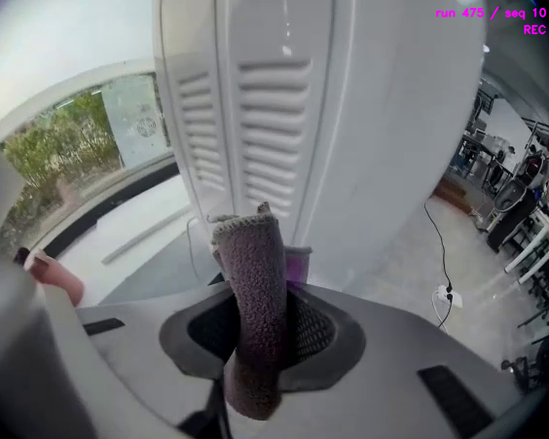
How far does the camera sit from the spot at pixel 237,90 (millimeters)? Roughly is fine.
85 mm
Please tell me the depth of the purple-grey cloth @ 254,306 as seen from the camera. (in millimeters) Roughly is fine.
76 mm
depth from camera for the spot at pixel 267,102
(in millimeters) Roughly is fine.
84 mm
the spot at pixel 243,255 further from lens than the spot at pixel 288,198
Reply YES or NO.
NO
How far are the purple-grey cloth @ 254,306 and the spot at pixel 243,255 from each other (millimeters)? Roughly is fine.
30 mm
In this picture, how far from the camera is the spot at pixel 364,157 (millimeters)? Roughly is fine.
81 mm
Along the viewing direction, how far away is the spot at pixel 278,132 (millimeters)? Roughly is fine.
96 mm
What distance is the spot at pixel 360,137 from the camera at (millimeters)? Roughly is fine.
75 mm
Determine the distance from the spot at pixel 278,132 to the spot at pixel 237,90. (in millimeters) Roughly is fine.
47 mm
